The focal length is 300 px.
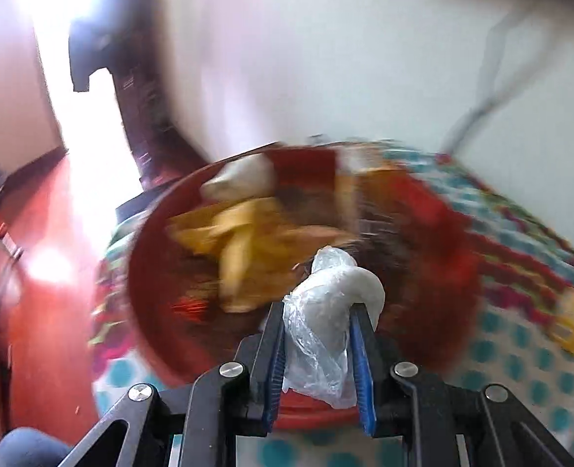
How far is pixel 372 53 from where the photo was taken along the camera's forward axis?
1.455 feet

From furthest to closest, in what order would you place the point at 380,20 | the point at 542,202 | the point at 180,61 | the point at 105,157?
the point at 105,157 → the point at 180,61 → the point at 380,20 → the point at 542,202

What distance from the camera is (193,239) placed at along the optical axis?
253 millimetres

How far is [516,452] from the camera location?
0.125ft

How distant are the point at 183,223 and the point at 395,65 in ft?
1.33

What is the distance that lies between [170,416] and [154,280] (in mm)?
223

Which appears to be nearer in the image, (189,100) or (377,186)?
(377,186)

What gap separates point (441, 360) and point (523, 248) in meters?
0.22

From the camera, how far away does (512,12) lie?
0.21 meters

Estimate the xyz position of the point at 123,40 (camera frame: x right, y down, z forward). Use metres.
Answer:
(-0.638, -0.715, 0.847)

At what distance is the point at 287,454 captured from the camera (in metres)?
0.16

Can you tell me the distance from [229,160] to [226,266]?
0.628 feet

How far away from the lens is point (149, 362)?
173 mm

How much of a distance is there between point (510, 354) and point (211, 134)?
1435 mm

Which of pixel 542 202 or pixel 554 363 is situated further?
pixel 542 202

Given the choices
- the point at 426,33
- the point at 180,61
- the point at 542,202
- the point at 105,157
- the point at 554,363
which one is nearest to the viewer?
the point at 554,363

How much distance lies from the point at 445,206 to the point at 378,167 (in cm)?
9.8

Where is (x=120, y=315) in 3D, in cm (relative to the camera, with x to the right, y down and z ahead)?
(-15.6, 7.5, 24.5)

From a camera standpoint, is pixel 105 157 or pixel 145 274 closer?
pixel 145 274

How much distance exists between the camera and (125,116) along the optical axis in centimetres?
172.1

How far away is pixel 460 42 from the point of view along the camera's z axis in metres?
0.30

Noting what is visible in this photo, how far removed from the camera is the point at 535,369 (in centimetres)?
17.3

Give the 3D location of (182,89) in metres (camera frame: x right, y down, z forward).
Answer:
(-0.633, -0.838, 1.566)
